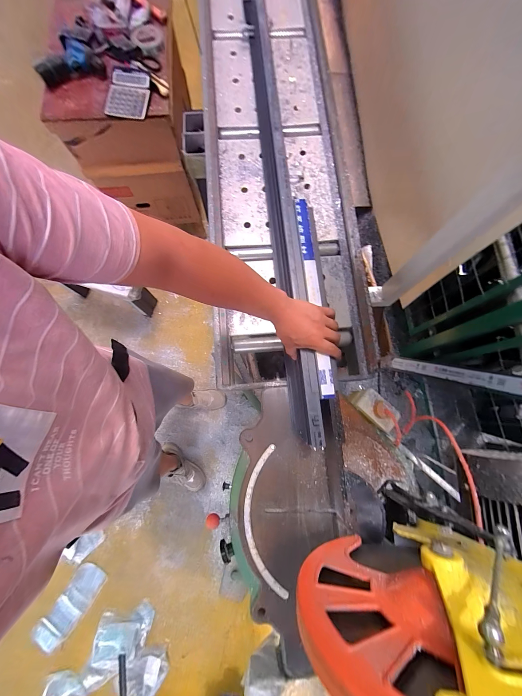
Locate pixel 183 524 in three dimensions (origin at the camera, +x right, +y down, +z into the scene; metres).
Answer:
(-0.365, 0.850, 1.217)

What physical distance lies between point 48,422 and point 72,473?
74mm

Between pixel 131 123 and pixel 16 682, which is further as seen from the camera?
pixel 16 682

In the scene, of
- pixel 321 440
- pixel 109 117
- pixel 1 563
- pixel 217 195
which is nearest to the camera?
pixel 1 563

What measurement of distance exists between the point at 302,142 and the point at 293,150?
1.46 inches

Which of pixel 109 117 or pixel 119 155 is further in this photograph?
pixel 119 155

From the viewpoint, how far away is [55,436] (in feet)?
0.861

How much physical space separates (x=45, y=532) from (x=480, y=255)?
4.316ft

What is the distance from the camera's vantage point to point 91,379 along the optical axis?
0.295 metres

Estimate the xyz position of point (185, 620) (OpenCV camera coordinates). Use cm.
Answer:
(-33.4, 122.8, 112.7)

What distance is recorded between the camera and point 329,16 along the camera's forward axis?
60.58 inches

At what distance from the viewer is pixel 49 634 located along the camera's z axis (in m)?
1.090

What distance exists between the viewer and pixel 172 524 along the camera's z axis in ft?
4.024

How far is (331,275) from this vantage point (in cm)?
68.9

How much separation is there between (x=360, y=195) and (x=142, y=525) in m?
2.114

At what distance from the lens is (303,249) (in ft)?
1.849

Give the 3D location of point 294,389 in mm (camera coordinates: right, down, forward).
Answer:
(81, 101, 609)

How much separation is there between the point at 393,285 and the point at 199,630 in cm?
164.4

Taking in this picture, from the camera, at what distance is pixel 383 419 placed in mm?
584

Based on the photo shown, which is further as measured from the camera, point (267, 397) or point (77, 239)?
point (267, 397)

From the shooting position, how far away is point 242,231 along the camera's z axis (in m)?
0.717

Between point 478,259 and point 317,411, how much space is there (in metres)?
0.956

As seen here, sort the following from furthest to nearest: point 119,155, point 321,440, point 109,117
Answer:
point 119,155 > point 109,117 > point 321,440
